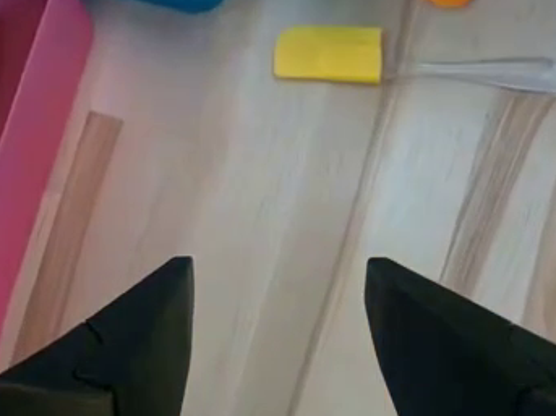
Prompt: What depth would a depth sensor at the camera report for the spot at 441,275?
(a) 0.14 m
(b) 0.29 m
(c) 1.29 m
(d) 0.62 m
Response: b

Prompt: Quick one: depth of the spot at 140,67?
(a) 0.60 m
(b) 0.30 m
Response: b

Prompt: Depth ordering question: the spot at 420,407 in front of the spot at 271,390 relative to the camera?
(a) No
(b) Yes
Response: b

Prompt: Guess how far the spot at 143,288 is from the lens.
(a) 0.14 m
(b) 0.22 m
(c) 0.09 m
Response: c

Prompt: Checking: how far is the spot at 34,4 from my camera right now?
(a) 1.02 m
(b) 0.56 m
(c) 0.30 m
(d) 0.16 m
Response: c

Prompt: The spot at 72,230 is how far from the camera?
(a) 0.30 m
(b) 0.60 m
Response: a

